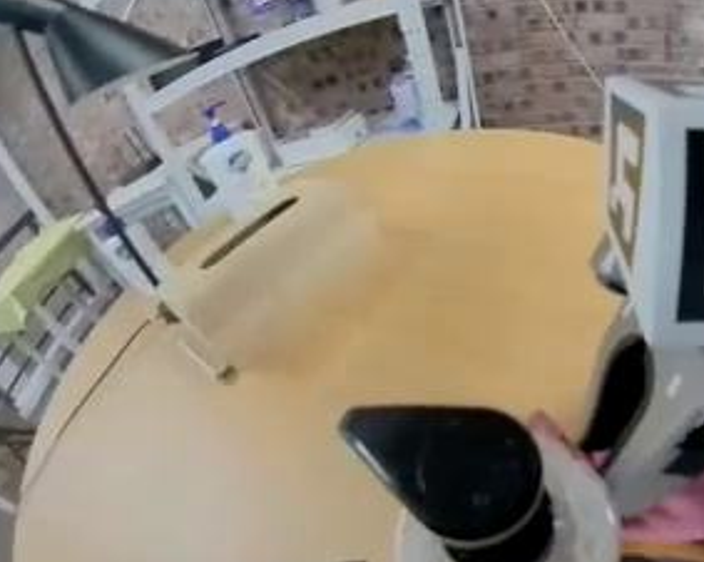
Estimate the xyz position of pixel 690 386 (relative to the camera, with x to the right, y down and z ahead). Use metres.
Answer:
(0.110, 0.030, 0.087)

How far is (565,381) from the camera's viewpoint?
223 mm

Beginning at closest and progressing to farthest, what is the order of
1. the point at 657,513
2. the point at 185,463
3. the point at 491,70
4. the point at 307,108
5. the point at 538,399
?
the point at 657,513
the point at 538,399
the point at 185,463
the point at 491,70
the point at 307,108

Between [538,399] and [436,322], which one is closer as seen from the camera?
[538,399]

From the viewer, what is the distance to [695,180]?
5.1 cm

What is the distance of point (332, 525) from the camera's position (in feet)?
0.704

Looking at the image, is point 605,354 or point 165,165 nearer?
point 605,354

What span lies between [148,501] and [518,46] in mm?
1592

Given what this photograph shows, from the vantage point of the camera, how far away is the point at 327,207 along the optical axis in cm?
42.3

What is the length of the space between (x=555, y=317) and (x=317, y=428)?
0.213 meters

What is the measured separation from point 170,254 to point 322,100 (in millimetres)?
1203

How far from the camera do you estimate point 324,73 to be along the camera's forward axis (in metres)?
1.597

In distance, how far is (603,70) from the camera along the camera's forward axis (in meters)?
1.132

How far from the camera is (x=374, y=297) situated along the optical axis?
0.383 metres

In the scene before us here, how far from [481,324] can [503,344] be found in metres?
0.030

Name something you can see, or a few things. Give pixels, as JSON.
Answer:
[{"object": "black pump", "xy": [451, 473]}]

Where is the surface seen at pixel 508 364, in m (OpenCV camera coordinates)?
(0.114, 0.060, 0.256)

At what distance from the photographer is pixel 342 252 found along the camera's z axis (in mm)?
435
